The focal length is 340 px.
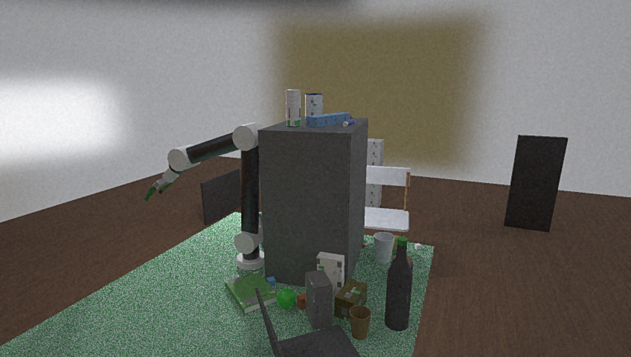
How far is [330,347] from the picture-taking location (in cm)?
99.4

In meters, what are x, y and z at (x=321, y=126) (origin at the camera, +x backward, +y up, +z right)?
(-1.248, 0.192, 0.023)

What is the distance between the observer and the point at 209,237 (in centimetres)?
171.6

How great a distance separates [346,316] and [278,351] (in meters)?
0.438

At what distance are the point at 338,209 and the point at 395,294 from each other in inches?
12.92

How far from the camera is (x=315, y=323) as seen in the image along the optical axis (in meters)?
1.073

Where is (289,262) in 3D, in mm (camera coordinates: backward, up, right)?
(-1292, -319, -97)

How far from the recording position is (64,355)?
0.985 metres

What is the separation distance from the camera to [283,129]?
3.944 ft

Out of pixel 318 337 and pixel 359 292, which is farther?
pixel 359 292

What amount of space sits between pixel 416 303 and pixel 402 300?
7.74 inches

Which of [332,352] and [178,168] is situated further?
[178,168]

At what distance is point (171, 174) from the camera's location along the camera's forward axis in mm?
1459

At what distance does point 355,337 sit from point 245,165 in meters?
0.713

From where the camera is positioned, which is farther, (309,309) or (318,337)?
(309,309)

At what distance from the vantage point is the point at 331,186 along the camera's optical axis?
3.810ft

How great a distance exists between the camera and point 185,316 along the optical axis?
114.6cm
